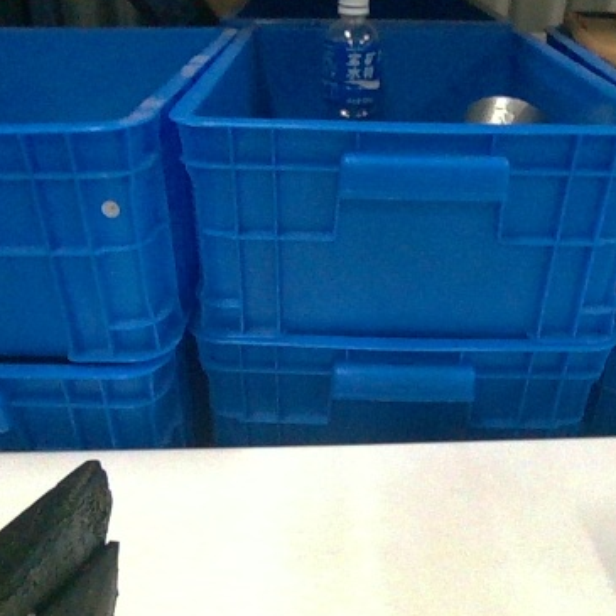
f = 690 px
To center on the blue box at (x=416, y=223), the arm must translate right.
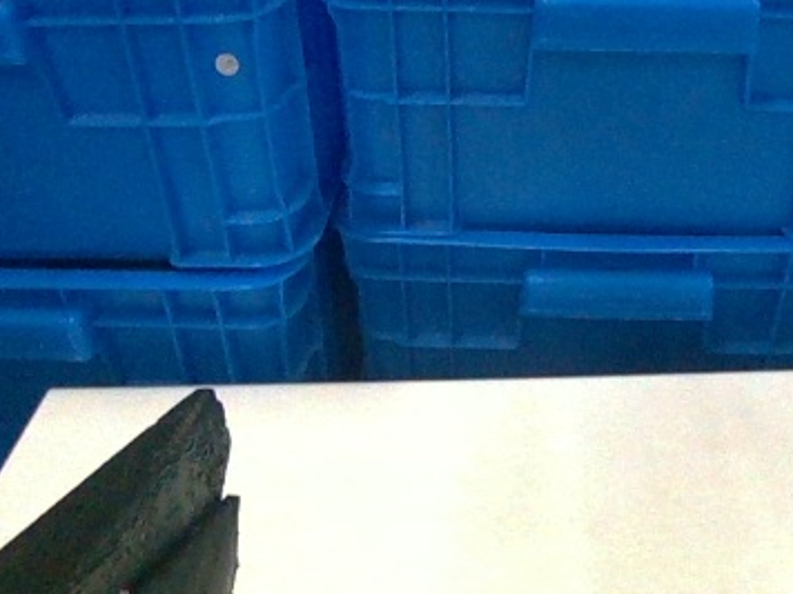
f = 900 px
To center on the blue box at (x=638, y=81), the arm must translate right.
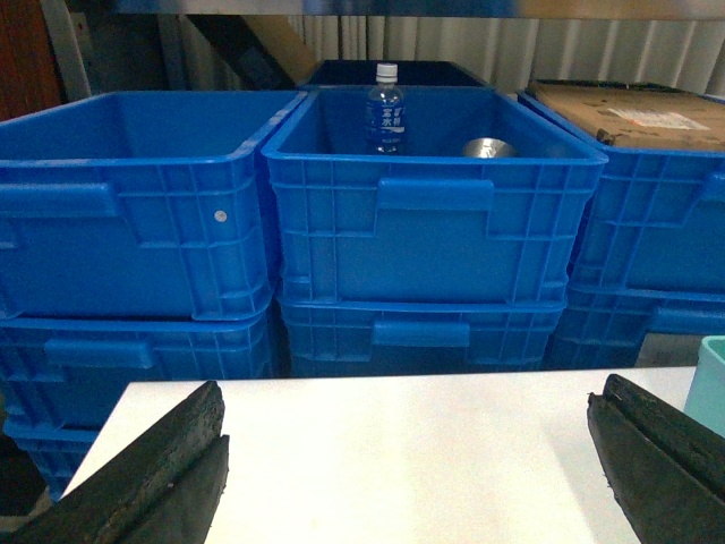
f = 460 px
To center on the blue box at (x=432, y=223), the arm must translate right.
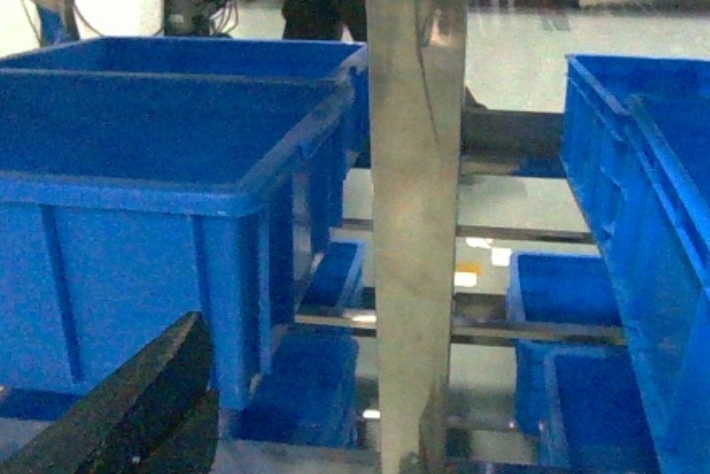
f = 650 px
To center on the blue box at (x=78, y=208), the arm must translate left.
